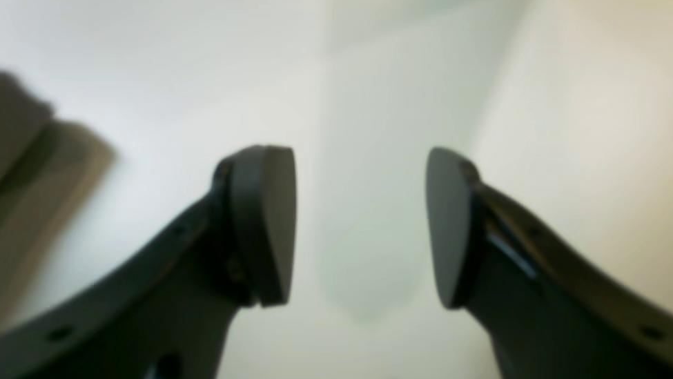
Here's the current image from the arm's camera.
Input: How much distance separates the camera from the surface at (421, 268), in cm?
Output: Depth: 21.6 centimetres.
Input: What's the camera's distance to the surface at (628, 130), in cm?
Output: Roughly 25.0 centimetres from the viewpoint.
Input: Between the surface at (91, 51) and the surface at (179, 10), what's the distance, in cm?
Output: The distance is about 6.5 centimetres.
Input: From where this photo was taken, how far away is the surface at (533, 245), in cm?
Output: It's roughly 6.9 centimetres from the lens.
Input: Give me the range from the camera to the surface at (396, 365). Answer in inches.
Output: I'd estimate 7.8 inches.
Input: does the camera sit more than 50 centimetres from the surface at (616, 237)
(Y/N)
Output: N
